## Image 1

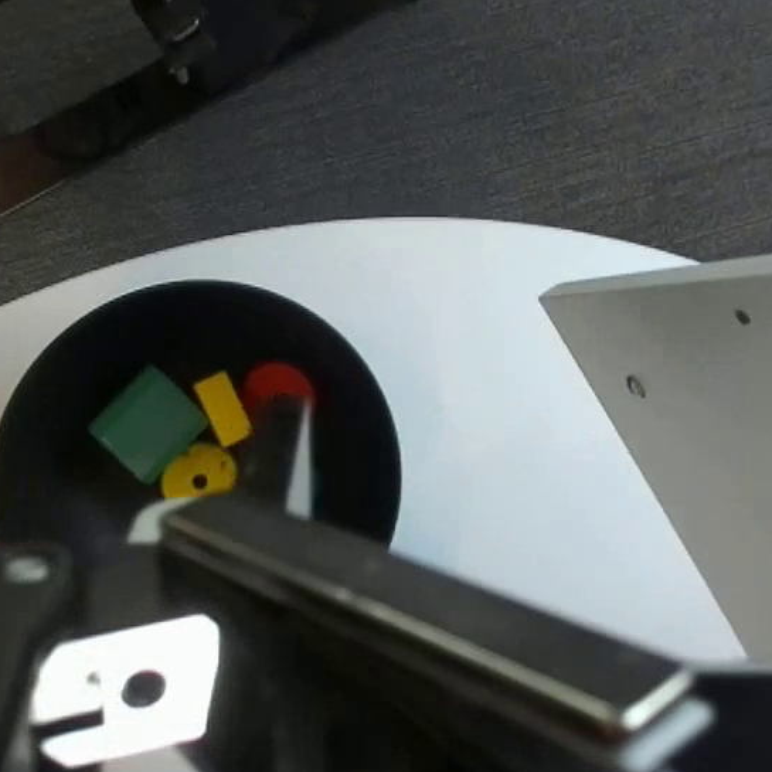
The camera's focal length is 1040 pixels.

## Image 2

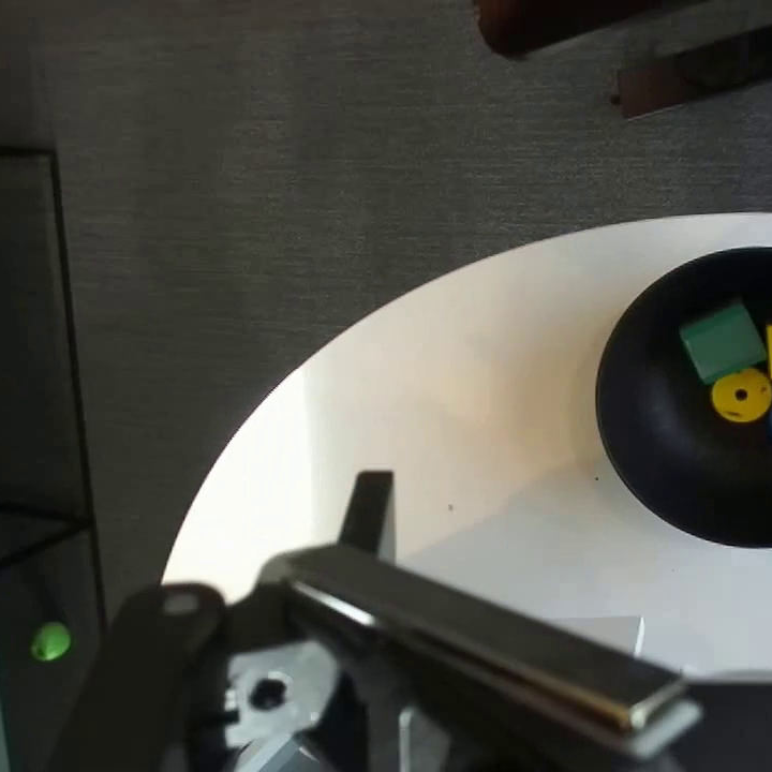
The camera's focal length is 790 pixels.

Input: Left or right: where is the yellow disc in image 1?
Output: left
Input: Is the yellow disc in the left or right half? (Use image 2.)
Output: right
